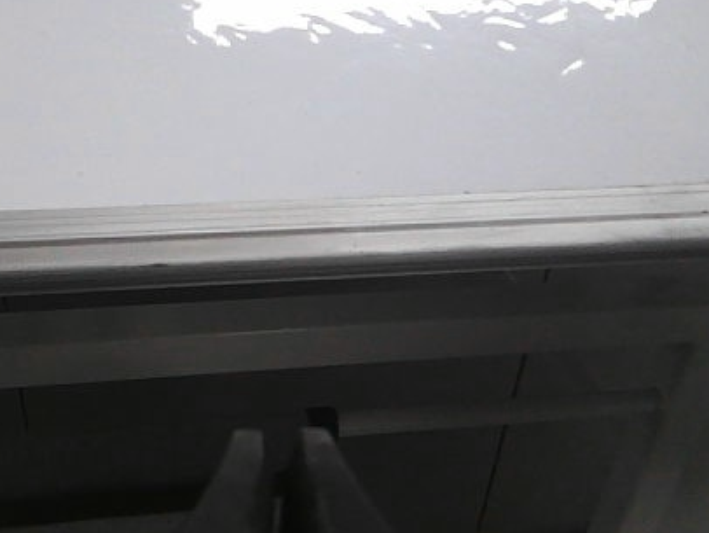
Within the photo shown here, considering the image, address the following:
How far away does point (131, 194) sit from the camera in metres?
0.240

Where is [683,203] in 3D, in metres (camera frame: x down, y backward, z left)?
(-0.019, -0.270, -0.098)

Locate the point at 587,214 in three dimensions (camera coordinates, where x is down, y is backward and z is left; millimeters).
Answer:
(-16, -263, -69)

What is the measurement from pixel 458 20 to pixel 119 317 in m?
0.137

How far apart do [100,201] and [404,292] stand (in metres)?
0.094

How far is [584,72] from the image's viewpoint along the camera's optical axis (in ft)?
0.899

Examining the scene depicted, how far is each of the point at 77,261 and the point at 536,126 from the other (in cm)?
14.2

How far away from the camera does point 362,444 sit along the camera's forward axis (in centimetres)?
36.9

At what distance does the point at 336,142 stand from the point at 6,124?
0.095 meters

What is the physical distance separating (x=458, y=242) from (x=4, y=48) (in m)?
0.142

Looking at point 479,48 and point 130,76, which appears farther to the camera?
point 479,48

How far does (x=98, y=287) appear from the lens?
231mm

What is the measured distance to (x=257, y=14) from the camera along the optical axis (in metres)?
0.255

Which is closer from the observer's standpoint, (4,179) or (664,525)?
(4,179)

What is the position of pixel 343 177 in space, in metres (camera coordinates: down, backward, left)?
(-0.026, -0.254, 0.003)

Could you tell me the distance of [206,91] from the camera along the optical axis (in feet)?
0.817

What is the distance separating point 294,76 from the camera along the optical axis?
0.255 meters

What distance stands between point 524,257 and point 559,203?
0.021 metres

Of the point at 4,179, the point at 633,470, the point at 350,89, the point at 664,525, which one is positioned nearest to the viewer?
the point at 4,179

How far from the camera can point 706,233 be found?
267 mm

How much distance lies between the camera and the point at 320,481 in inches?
3.82

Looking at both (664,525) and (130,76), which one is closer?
(130,76)

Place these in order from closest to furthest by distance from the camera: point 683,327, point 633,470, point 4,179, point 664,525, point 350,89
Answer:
point 4,179
point 350,89
point 683,327
point 633,470
point 664,525
